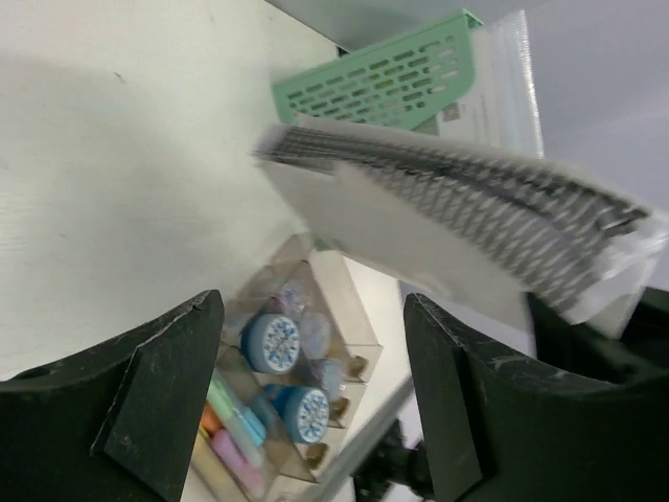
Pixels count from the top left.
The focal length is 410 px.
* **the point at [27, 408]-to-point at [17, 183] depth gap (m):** 0.250
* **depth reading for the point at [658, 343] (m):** 0.295
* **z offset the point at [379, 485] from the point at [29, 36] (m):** 0.398
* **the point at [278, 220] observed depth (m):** 0.576
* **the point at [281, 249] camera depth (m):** 0.574
